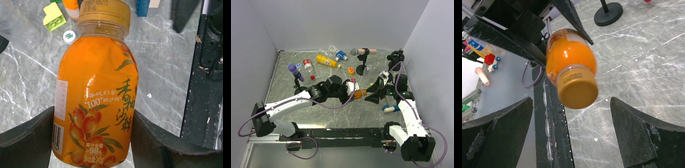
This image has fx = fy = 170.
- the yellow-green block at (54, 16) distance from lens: 14.7 in
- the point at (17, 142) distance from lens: 2.8 in
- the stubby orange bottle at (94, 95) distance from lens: 4.1 in
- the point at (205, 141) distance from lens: 12.9 in
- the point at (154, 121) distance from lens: 13.5 in
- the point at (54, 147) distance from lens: 4.5 in
